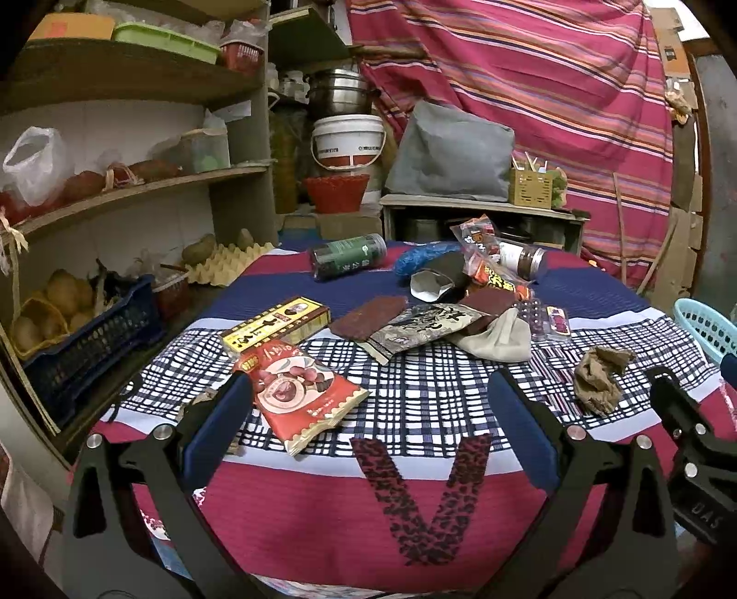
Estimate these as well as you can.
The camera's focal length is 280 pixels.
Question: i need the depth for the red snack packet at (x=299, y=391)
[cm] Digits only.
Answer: 21.3

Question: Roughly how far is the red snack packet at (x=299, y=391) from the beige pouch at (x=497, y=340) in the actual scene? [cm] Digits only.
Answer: 18.9

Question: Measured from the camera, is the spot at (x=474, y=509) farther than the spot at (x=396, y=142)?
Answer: No.

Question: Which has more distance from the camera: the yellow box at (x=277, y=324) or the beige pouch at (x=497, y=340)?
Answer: yellow box

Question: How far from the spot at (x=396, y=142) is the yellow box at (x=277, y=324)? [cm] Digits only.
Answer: 117.6

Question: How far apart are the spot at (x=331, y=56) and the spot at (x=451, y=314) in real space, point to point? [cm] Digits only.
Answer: 140.2

